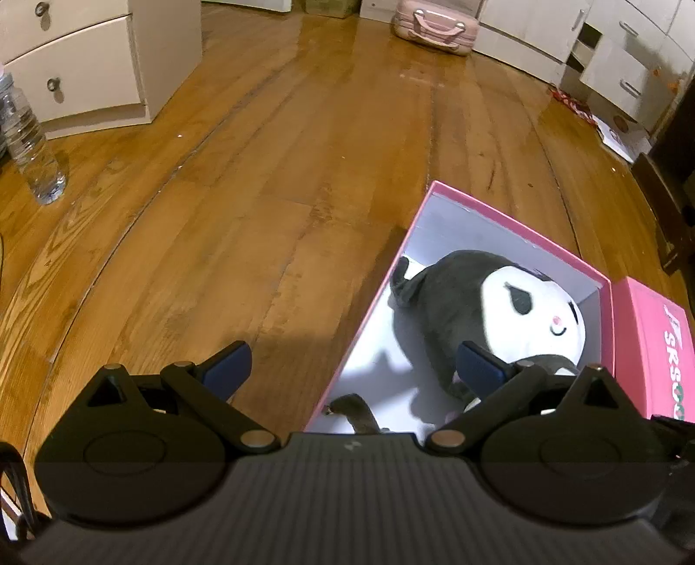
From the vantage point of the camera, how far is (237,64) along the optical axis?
56.0cm

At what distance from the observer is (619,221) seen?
19.96 inches

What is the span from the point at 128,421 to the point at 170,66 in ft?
2.01

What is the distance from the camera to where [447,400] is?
26.2 cm

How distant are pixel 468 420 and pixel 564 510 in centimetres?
3.4

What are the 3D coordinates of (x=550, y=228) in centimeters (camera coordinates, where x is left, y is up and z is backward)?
(-30.6, 7.0, -43.0)

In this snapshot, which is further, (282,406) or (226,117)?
(226,117)

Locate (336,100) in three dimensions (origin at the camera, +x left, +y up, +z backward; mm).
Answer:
(25, 304, -512)

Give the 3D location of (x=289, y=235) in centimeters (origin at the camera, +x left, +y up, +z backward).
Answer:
(6.4, 4.1, -33.5)

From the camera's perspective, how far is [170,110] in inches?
17.24

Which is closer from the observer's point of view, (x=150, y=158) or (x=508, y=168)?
(x=150, y=158)

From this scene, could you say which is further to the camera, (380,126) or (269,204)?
(380,126)

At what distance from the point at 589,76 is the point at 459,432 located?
121.1 centimetres

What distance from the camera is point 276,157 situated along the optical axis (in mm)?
401

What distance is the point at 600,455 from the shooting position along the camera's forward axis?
4.4 centimetres

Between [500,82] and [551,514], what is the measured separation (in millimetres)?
1054

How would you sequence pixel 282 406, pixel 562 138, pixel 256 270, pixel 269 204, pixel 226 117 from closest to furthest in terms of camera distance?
1. pixel 282 406
2. pixel 256 270
3. pixel 269 204
4. pixel 226 117
5. pixel 562 138

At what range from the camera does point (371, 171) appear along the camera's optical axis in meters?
0.41

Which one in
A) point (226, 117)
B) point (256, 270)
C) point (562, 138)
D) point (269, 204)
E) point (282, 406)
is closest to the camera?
point (282, 406)

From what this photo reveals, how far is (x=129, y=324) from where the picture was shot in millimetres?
250

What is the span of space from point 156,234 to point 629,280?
1.973 feet

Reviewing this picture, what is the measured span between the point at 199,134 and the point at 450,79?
61.6 cm

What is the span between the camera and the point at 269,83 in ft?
1.70
